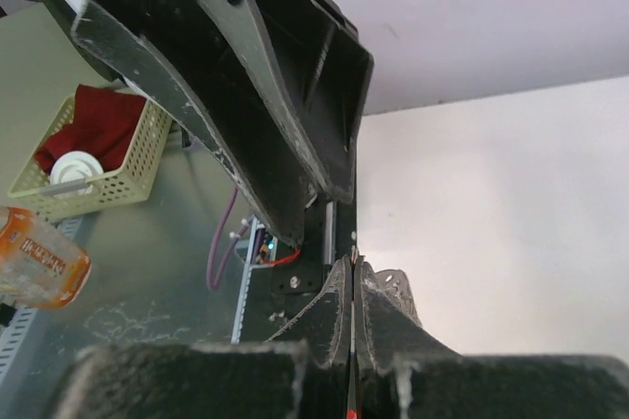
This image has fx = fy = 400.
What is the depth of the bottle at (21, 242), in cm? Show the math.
Real span: about 10.7 cm
Edge pixels: (0, 290), (34, 215)
Span in the image = sqrt((34 - 0)^2 + (290 - 215)^2) = 82 px
Depth = focal length * real span / span in the image = 400 * 10.7 / 82 = 52.2 cm
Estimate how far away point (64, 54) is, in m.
0.797
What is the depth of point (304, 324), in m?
0.087
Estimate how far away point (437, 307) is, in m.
0.496
